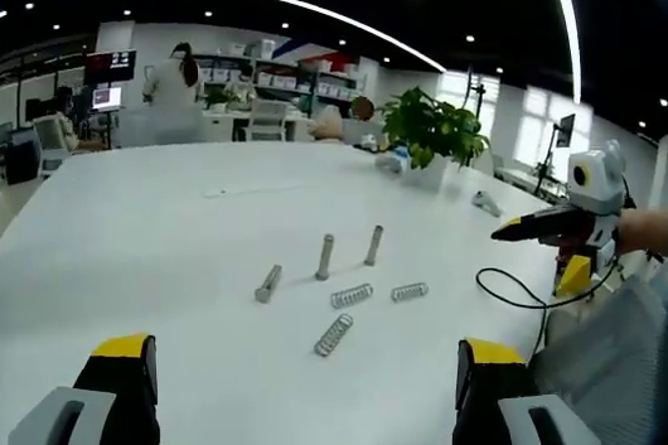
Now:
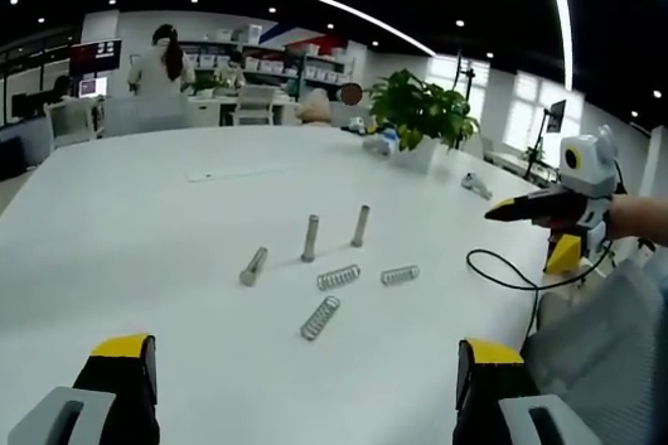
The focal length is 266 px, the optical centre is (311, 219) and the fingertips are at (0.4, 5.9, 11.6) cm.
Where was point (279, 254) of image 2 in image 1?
[294, 272]
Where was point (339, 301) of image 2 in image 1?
[352, 319]
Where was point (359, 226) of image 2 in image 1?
[373, 245]
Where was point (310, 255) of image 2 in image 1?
[324, 273]
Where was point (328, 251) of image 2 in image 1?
[342, 270]
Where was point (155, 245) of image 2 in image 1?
[169, 258]
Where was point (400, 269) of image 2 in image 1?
[409, 285]
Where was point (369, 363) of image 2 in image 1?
[380, 379]
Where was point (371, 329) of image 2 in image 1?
[382, 346]
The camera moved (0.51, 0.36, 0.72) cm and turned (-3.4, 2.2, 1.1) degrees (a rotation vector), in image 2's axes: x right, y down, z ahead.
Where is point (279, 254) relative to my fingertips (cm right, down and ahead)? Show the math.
Same point in image 1: (294, 272)
Lens distortion: small
With the camera's turn undone = (294, 272) rotated by (3.4, -2.2, -1.1) degrees = (285, 256)
Shift in x = 285 - 279 = 6 px, too small to triangulate
Estimated depth ~ 32.4 cm
Right of the camera = (x - centre x) * depth / focal length = (279 - 311) * 32.4 / 266 = -3.9 cm
Down from the camera = (y - centre y) * depth / focal length = (254 - 219) * 32.4 / 266 = 4.3 cm
Offset = (right, down, depth) - fingertips = (-3.9, 4.3, 32.4) - (0.4, 5.9, 11.6) = (-4.3, -1.6, 20.8) cm
Between the fingers? no
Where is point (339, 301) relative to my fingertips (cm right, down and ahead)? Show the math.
Same point in image 1: (352, 319)
Lens distortion: small
With the camera's turn undone = (352, 319) rotated by (3.4, -2.2, -1.1) degrees = (343, 300)
Shift in x = 343 - 339 = 4 px, too small to triangulate
Estimated depth ~ 25.6 cm
Right of the camera ~ 2.8 cm
Down from the camera ~ 8.3 cm
Offset = (right, down, depth) - fingertips = (2.8, 8.3, 25.6) - (0.4, 5.9, 11.6) = (2.4, 2.4, 14.0) cm
Between the fingers? no
